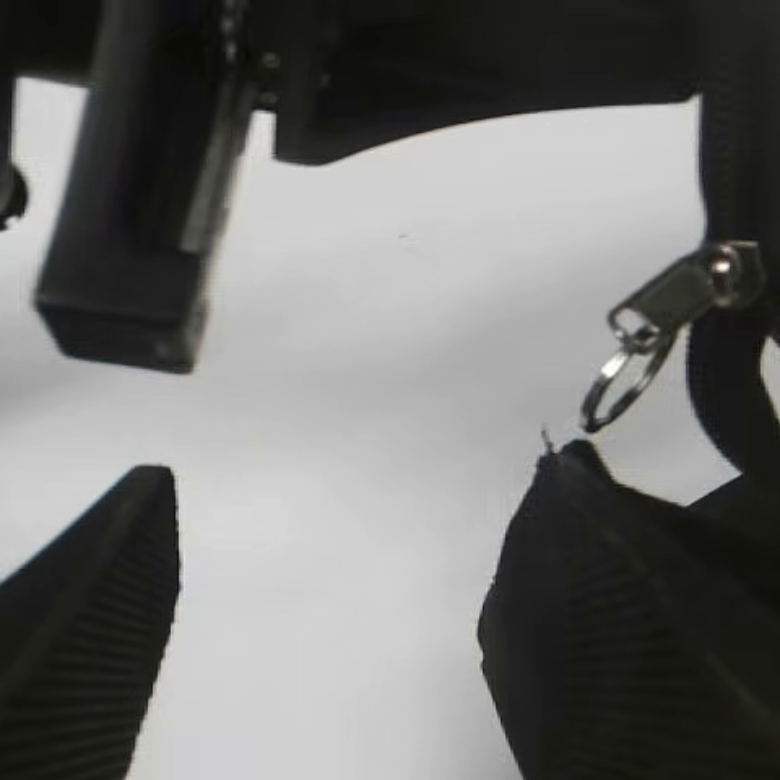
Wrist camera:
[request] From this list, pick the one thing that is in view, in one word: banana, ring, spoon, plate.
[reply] Ring
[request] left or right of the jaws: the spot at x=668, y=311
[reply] Right.
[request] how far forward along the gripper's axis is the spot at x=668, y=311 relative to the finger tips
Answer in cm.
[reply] Approximately 3.1 cm.
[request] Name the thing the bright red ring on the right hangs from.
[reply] The ring is silver, not red; it hangs from a metal tab.
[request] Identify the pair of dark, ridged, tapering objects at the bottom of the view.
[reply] They are the fingers of the gripper.
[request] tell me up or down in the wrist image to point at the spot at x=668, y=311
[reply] Up.
